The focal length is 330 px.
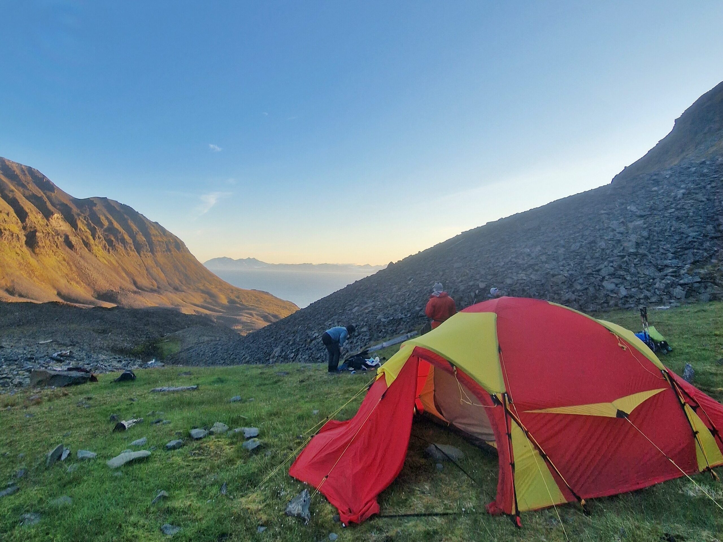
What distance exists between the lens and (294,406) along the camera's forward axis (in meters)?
8.66

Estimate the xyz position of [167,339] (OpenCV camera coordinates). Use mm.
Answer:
(-18637, 6556, 31766)

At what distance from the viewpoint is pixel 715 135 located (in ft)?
96.6

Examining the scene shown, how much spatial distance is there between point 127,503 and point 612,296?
17621 millimetres

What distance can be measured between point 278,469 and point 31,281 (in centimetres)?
7520

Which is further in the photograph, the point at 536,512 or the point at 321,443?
the point at 321,443

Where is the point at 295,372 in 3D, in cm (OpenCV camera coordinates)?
(-285, 435, 1421)

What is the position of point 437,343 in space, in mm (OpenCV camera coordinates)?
(1313, 1259, 5742)

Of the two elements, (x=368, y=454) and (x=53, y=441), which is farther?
(x=53, y=441)

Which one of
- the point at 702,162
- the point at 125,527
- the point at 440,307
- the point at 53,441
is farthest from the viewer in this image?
the point at 702,162

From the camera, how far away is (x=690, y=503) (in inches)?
162

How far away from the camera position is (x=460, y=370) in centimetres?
527

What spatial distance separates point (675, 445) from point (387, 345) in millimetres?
11490

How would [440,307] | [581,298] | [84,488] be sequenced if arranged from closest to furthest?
[84,488]
[440,307]
[581,298]

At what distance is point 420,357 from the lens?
586 centimetres

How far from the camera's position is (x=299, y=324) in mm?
26594

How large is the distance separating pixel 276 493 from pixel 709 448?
6519 millimetres

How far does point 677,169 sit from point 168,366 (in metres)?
39.4

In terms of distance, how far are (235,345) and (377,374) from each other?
23.5 meters

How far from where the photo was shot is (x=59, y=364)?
699 inches

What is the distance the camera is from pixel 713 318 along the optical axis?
10930mm

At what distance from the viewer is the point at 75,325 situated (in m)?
29.2
